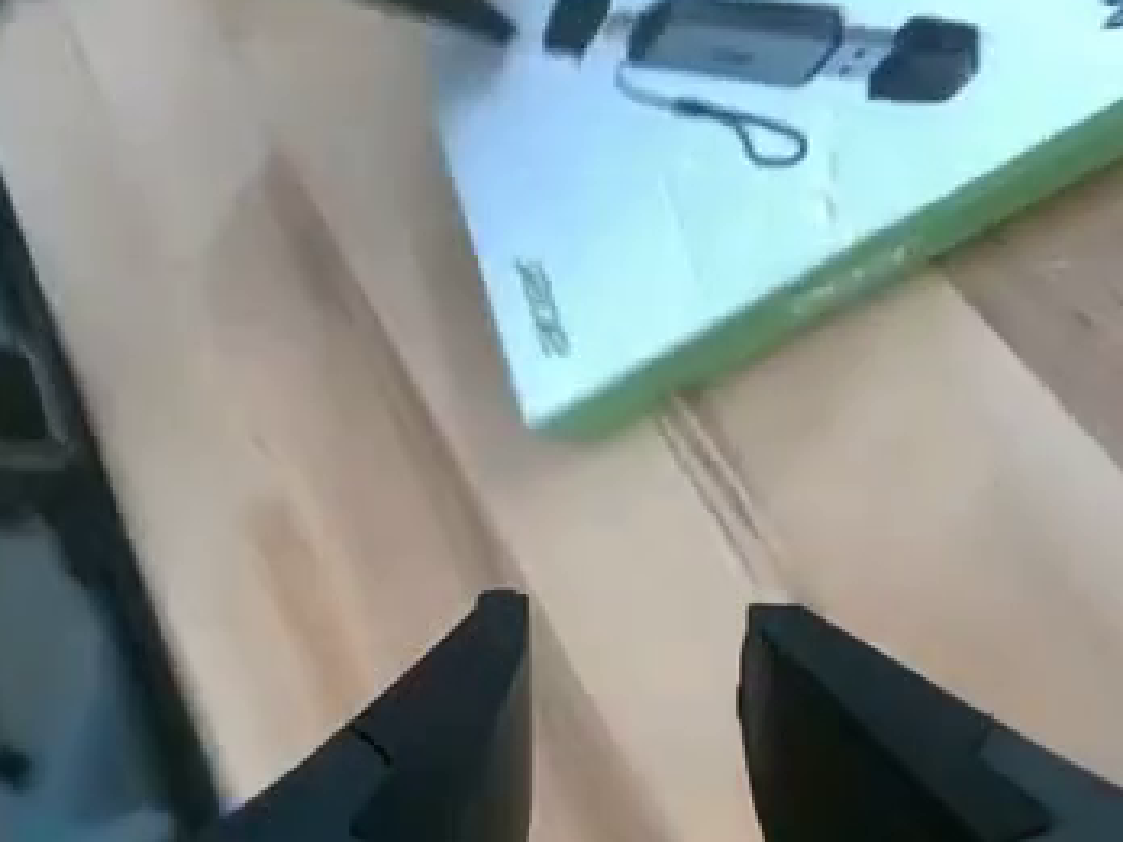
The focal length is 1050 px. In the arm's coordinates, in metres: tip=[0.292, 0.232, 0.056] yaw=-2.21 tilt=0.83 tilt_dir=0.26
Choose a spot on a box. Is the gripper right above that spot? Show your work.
Box: pixel (834, 56)
Spot straight below the gripper: (891, 615)
Offset right in the picture: about -0.001 m
Offset up in the picture: about 0.083 m
Picture right, in the arm's axes = (cos(yaw), sin(yaw)) = (cos(-2.21), sin(-2.21)) = (-0.597, -0.803)
Picture up, in the arm's axes = (-sin(yaw), cos(yaw)) = (0.803, -0.597)
Move = offset right * picture right + offset up * picture up = -0.001 * (-0.597, -0.803) + 0.083 * (0.803, -0.597) = (0.067, -0.049) m
Target = tip + move = (0.292, 0.232) + (0.067, -0.049) = (0.359, 0.183) m
Length of the move = sqrt(0.067^2 + (-0.049)^2) = 0.083 m
Lined up (within 0.02 m)? 0.083 >= 0.02, so no
